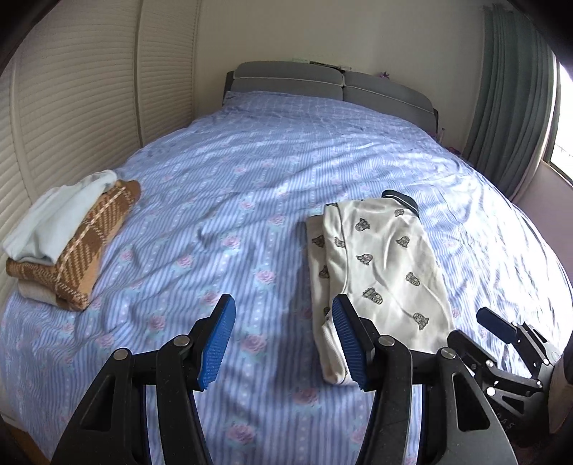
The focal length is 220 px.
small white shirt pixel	(379, 271)
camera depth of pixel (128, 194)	297mm
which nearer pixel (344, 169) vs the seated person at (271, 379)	Not in frame
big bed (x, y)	(271, 186)
